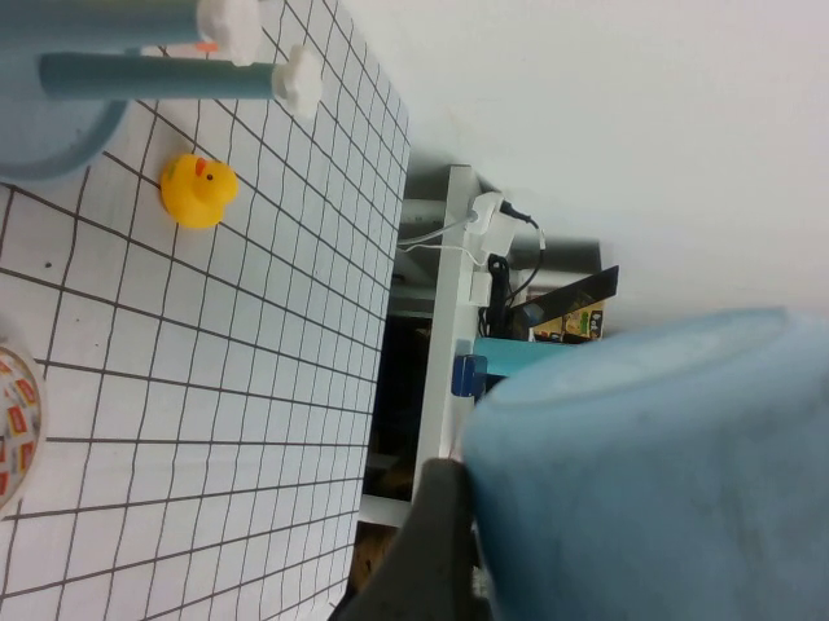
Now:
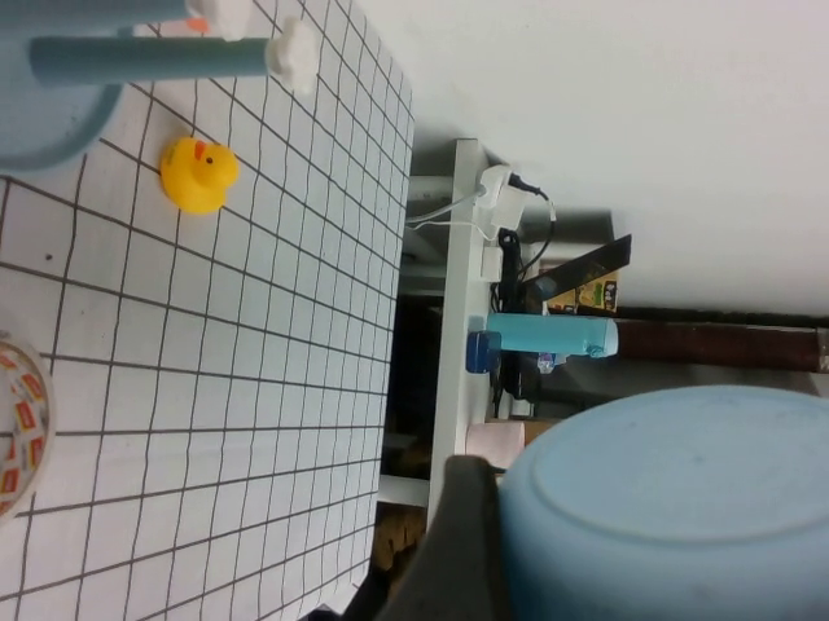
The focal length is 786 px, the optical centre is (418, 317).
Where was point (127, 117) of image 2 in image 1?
[131, 131]
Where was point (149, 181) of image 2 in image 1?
[149, 195]
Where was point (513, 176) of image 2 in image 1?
[505, 203]
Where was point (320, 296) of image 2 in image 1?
[311, 314]
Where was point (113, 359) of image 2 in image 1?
[105, 367]
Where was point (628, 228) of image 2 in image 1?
[616, 259]
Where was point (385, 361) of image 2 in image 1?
[372, 381]
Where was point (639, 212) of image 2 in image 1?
[627, 241]
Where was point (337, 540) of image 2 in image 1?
[316, 558]
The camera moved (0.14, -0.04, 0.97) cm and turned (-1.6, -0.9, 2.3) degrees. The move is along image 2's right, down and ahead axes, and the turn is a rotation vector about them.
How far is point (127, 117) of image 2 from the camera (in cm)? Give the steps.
Same point in image 1: (131, 131)
Lens distortion: small
With the camera's turn undone = (131, 131) rotated by (1.6, 0.9, -2.3) degrees = (135, 120)
Parallax in x = 135 − 127 = 8 px, too small to triangulate
Depth ≈ 43.8 cm
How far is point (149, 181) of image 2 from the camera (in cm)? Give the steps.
Same point in image 1: (149, 195)
Lens distortion: small
With the camera's turn undone = (149, 195) rotated by (1.6, 0.9, -2.3) degrees = (156, 184)
Parallax in x = 156 − 149 = 7 px, too small to triangulate
Depth ≈ 45.9 cm
